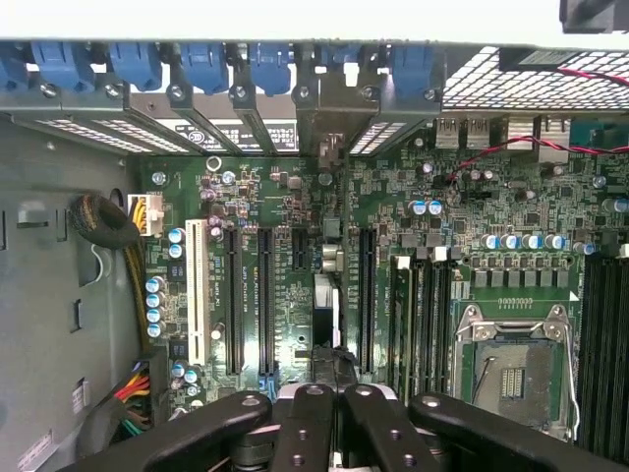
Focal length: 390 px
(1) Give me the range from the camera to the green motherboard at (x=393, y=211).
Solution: around 23.7 cm
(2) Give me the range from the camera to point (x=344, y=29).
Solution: around 8.2 cm
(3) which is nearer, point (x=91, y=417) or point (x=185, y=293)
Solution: point (x=91, y=417)
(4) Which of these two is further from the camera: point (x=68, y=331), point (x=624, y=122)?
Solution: point (x=624, y=122)
